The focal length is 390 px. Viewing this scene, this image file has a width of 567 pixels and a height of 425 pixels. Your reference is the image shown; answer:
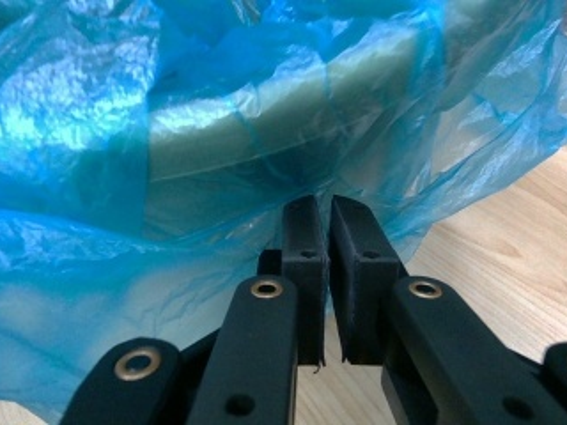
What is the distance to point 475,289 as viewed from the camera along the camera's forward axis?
0.797 ft

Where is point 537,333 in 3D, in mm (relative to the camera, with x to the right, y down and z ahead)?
(150, 71, 224)

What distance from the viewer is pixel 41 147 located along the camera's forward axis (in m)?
0.082

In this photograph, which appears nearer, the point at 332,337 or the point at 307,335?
the point at 307,335

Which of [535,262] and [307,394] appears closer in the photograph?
[307,394]

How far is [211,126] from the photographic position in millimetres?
84

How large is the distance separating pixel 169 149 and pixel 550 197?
0.945 ft

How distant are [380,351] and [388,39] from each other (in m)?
0.070

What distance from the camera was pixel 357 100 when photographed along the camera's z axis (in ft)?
0.297

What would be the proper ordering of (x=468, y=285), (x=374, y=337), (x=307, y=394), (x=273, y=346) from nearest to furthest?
1. (x=273, y=346)
2. (x=374, y=337)
3. (x=307, y=394)
4. (x=468, y=285)

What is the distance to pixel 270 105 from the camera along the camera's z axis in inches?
3.35

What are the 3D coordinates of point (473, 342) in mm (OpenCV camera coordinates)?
(28, 19, 57)

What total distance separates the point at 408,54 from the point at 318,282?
0.188ft

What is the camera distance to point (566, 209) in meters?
0.267

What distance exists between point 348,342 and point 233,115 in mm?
55

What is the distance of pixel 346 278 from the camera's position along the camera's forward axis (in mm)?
83

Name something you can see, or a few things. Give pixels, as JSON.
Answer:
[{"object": "bag", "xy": [89, 149]}]

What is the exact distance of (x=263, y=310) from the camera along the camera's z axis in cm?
6.6
